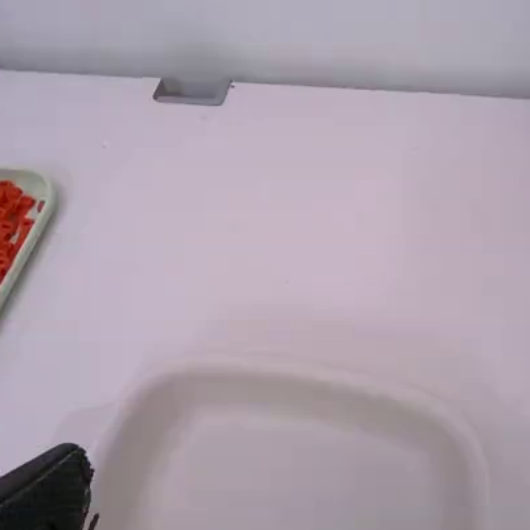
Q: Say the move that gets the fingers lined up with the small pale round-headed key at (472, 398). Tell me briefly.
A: I can't see the small pale round-headed key here.
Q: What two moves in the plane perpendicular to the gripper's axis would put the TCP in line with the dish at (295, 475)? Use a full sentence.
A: For the TCP to aim directly at the dish at (295, 475), the required in-plane correction is 2.2 cm left and 14.1 cm down.
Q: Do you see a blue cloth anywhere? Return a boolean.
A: False
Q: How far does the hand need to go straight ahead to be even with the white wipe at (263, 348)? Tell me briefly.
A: This photo doesn't show any white wipe.
